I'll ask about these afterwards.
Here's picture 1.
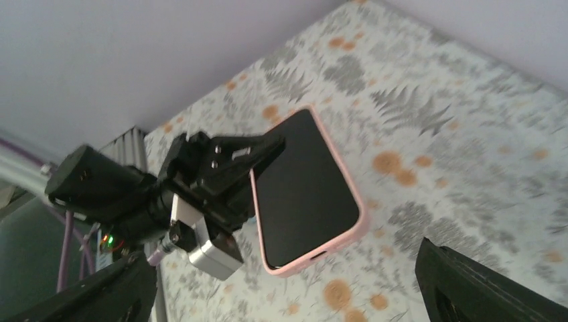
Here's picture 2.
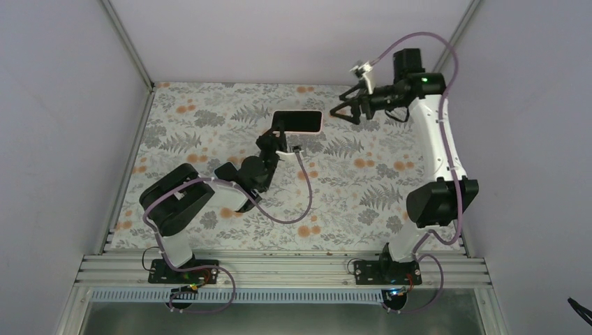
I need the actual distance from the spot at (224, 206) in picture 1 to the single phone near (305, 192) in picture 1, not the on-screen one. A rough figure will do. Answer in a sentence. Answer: In the real scene, the spot at (224, 206) in picture 1 and the single phone near (305, 192) in picture 1 are separated by 0.10 m, point to point.
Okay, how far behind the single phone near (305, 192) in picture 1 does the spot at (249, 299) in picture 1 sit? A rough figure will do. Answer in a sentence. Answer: Along the optical axis, the spot at (249, 299) in picture 1 is offset behind the single phone near (305, 192) in picture 1 by 0.24 m.
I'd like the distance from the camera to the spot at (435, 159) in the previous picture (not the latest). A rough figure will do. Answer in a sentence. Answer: Measured from the camera, the spot at (435, 159) in the previous picture (not the latest) is 0.45 m away.
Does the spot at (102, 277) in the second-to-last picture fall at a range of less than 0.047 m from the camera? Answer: nope
